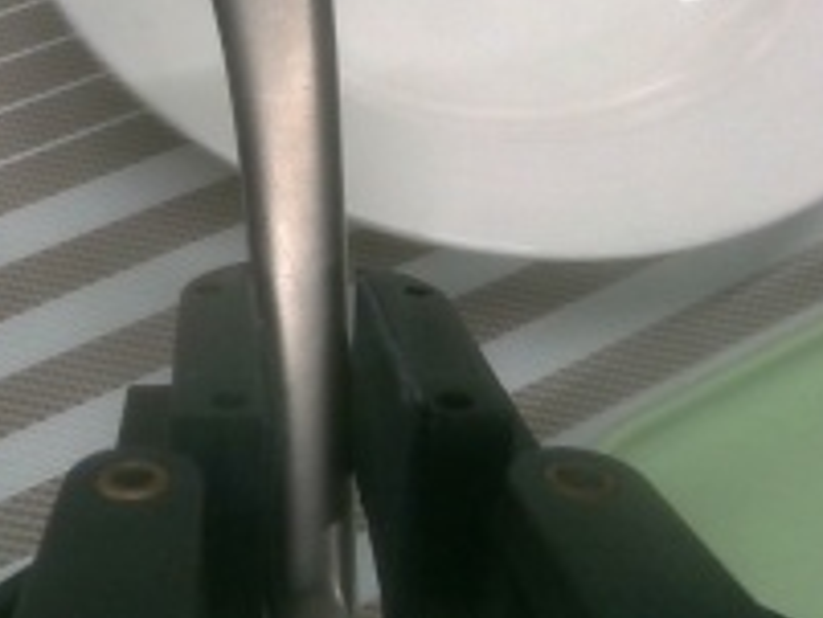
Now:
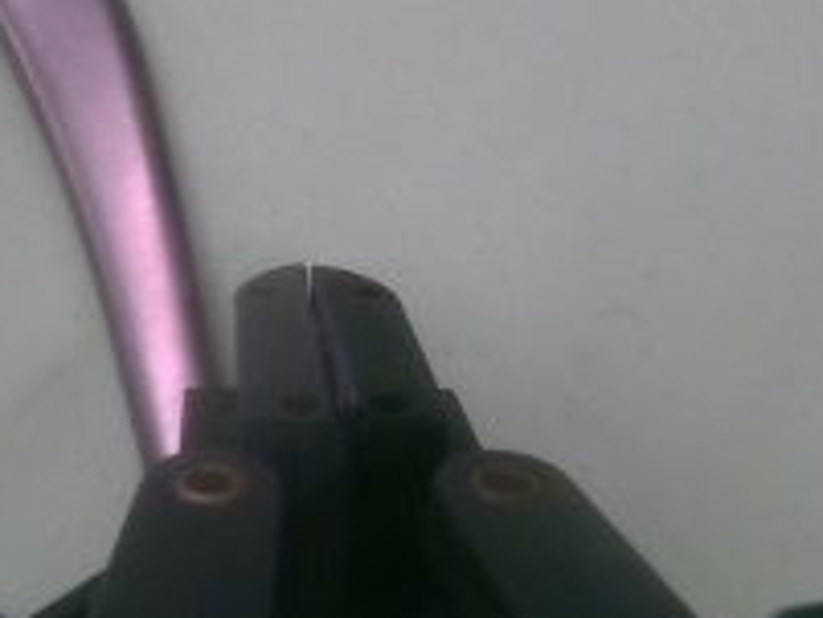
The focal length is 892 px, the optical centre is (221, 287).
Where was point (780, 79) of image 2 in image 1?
out of view
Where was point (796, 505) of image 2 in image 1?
out of view
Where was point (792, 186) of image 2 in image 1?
out of view
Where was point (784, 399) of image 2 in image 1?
out of view
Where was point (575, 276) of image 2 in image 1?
out of view
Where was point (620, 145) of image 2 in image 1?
out of view
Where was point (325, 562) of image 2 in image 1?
on the gripper
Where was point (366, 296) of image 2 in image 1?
on the gripper
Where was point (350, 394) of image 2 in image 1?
on the gripper
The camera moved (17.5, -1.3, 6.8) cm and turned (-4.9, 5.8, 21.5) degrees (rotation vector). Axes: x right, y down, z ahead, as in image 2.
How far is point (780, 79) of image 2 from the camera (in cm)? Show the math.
Match in image 1: out of view, so can't triangulate
Depth: about 13.1 cm
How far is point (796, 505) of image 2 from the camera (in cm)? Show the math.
Match in image 1: out of view, so can't triangulate
Depth: about 11.3 cm
